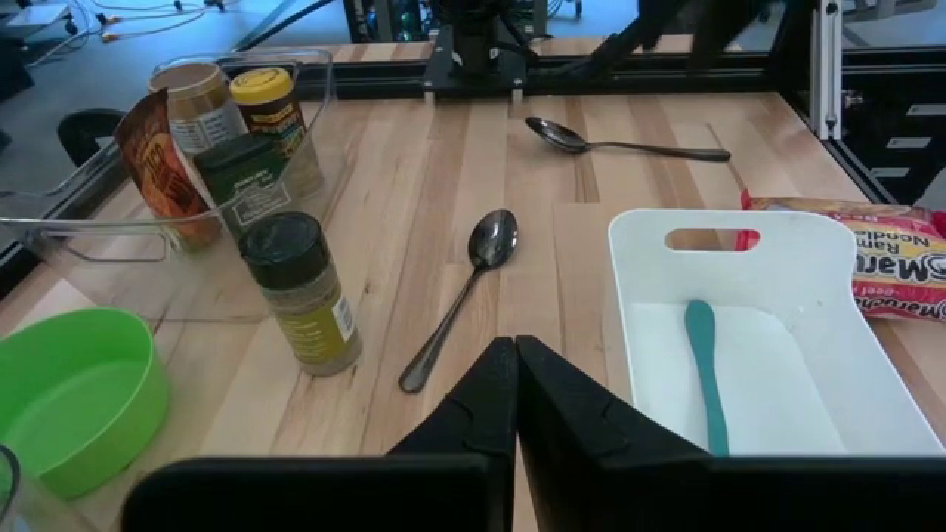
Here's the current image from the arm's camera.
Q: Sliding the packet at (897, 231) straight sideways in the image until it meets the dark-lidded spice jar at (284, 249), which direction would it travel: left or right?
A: Left.
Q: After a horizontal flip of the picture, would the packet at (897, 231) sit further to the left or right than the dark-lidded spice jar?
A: Left.
